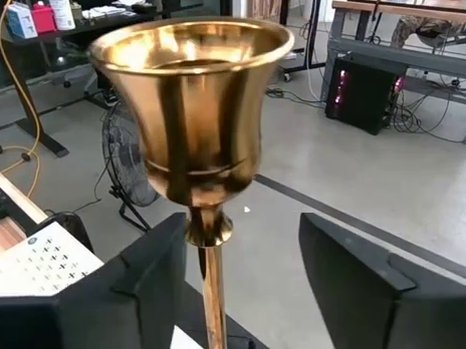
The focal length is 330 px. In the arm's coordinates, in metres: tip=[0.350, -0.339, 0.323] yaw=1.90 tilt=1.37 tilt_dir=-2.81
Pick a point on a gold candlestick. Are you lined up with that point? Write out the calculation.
Gold candlestick: at (197, 149)
Spot straight below the gripper: (251, 225)
Offset right in the image ≈ -0.015 m
Offset up in the image ≈ -0.007 m (measured parallel to the ground, though from here the point appears above the landing spot)
Image right, in the arm's axes = (cos(yaw), sin(yaw)) = (cos(1.90), sin(1.90)) = (-0.323, 0.946)
Image up, in the arm's axes = (-sin(yaw), cos(yaw)) = (-0.946, -0.323)
Move = offset right × image right + offset up × image up = -0.015 × (-0.323, 0.946) + (-0.007) × (-0.946, -0.323) = (0.011, -0.012) m
New position = tip + move = (0.350, -0.339) + (0.011, -0.012) = (0.361, -0.351) m
Distance to move = √(0.011² + (-0.012)²) = 0.016 m
Lined up (within 0.02 m)? 0.016 < 0.02, so yes
